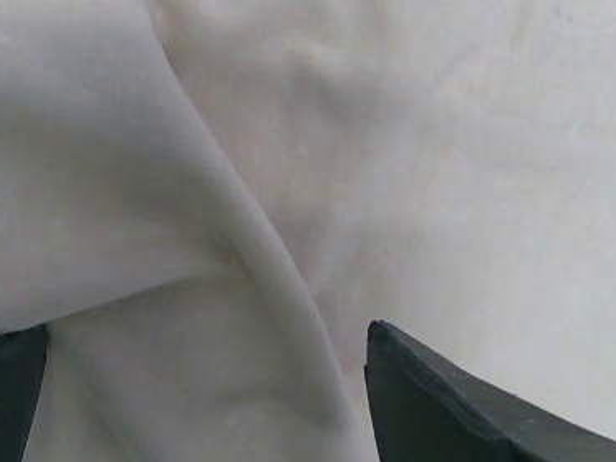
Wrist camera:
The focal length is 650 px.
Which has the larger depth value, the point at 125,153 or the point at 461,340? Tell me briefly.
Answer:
The point at 461,340, it's more distant.
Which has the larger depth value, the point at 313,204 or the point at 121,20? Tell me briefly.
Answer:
The point at 313,204, it's more distant.
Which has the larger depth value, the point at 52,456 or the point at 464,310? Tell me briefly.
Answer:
The point at 464,310, it's more distant.
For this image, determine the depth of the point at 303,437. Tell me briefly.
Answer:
The point at 303,437 sits about 176 mm away.
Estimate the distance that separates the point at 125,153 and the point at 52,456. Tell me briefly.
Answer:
Straight line: 77 mm.
